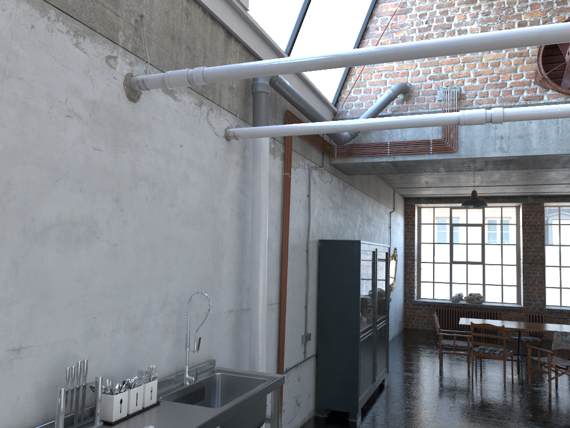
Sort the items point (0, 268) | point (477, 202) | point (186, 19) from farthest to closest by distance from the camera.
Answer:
point (477, 202) → point (186, 19) → point (0, 268)

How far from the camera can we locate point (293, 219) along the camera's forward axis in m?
5.80

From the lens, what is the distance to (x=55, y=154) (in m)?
2.51

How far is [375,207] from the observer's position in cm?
1057

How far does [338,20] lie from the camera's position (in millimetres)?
6455

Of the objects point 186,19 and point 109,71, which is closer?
point 109,71

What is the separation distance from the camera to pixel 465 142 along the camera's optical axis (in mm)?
6566

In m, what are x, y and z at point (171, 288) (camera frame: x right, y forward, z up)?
(-0.80, 3.47, -0.52)

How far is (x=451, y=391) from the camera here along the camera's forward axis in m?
7.80

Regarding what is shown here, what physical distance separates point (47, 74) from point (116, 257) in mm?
1074

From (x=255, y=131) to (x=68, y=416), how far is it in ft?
8.30

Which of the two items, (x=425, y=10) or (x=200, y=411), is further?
(x=425, y=10)

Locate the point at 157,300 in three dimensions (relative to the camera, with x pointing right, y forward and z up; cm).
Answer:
(-85, 331, -58)

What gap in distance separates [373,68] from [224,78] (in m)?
4.88

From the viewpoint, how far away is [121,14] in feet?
9.78

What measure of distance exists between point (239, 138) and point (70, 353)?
7.37 feet

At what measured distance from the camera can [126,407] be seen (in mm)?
2734

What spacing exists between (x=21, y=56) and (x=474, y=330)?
13881mm

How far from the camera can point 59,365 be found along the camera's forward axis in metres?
2.53

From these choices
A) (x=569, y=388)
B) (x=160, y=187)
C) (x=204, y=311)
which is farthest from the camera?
(x=569, y=388)

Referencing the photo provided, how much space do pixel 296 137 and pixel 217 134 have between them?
1978 millimetres

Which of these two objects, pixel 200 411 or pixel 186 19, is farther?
pixel 186 19

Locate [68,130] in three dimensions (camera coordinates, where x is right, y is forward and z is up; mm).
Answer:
(-1137, 2589, 436)
